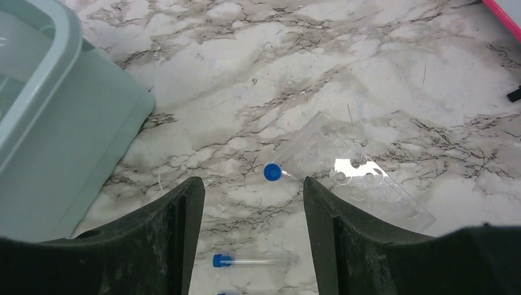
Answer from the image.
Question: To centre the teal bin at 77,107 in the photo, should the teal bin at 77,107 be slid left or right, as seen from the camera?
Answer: Right.

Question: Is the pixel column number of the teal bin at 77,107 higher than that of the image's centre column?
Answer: No.

